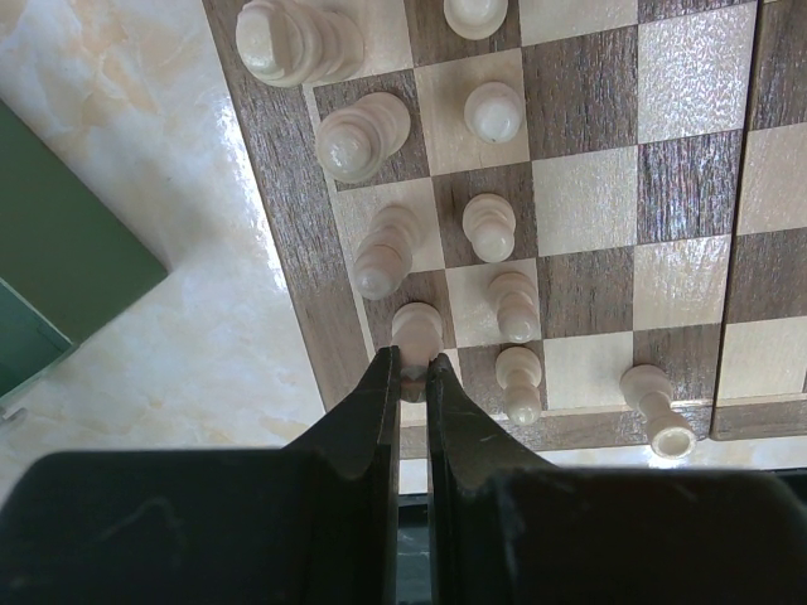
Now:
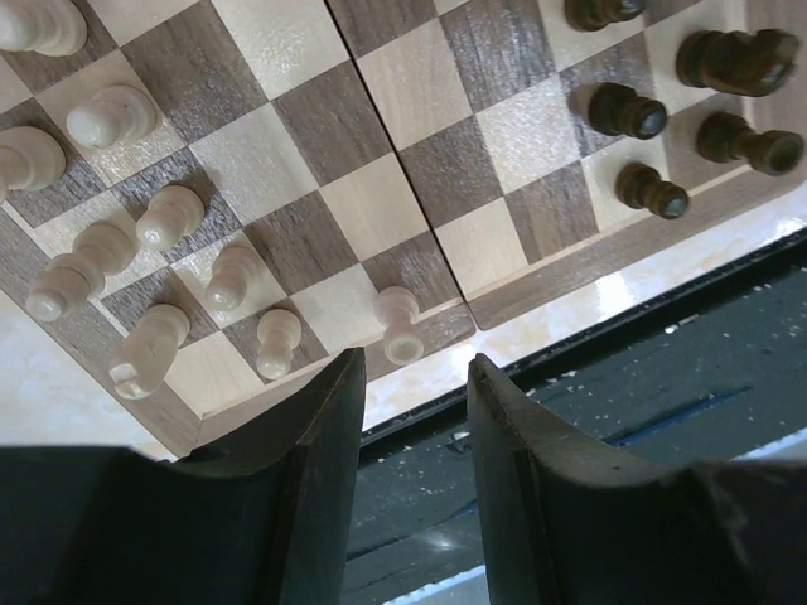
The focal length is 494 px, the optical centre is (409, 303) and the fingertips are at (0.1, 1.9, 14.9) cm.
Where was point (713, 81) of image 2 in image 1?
out of view
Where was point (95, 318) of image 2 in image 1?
[343, 294]
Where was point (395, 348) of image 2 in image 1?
[662, 438]
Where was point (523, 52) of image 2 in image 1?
out of view
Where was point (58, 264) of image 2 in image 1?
[383, 241]
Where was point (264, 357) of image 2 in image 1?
[520, 398]
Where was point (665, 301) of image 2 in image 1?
out of view
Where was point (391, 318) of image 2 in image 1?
[651, 400]
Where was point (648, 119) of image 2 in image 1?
out of view
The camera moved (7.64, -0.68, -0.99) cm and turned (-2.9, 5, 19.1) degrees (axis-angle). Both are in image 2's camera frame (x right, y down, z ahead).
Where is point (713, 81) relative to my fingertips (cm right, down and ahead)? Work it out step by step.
Same point in image 1: out of view, so can't triangulate
Depth by eye: about 14.7 cm
Right of the camera: about 9.2 cm
Down from the camera: about -6.7 cm
From the fingertips = (right, down, depth) - fingertips = (9.2, -6.7, 14.7) - (0.1, 1.9, 14.9) = (9.1, -8.6, -0.2) cm
Between the fingers? no
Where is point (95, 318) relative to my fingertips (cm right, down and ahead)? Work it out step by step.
Same point in image 1: (343, 294)
Lens distortion: small
Corrected for the turn = (343, 294) rotated by (2.9, -5, -19.1) degrees = (296, 299)
Parallax in x = 296 - 95 = 201 px
Pixels from centre = 296 - 409 = -113 px
Depth = (focal length * move right - pixels from centre * move ahead) / parallax = (494 * 7.64 - (-113) * (-0.99)) / 201 = (3774.16 - 111.87) / 201 = 3662.29 / 201 = 18.2 cm
Right of the camera = (x - centre x) * depth / focal length = (95 - 409) * 18.2 / 494 = -11.6 cm
Down from the camera = (y - centre y) * depth / focal length = (318 - 303) * 18.2 / 494 = 0.6 cm
From the fingertips = (right, down, depth) - fingertips = (-11.6, 0.6, 18.2) - (0.1, 1.9, 14.9) = (-11.7, -1.3, 3.3) cm
Between the fingers? no
